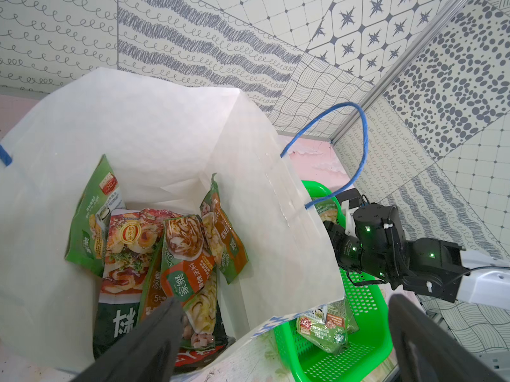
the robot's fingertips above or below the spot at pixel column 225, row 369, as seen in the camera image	above
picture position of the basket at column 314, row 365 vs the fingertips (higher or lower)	lower
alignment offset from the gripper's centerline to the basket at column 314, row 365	right by 2 in / down by 14 in
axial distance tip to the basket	6 in
